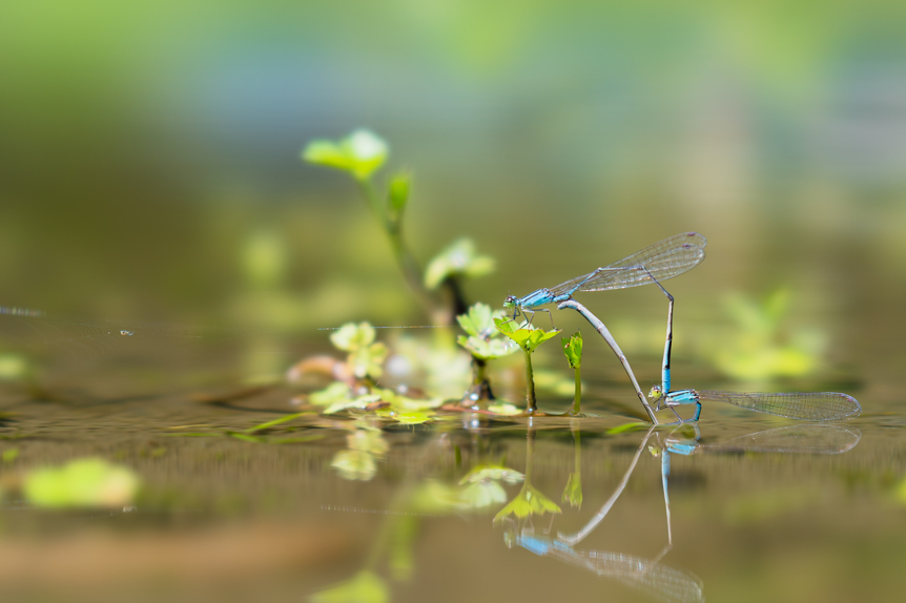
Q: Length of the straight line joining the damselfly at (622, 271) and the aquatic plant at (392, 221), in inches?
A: Just about 1.2 inches.
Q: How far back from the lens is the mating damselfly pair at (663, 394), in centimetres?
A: About 9.5 centimetres.
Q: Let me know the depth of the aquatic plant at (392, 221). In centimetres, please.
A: About 11.4 centimetres from the camera.
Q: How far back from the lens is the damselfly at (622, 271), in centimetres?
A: I'd say 10.5 centimetres.
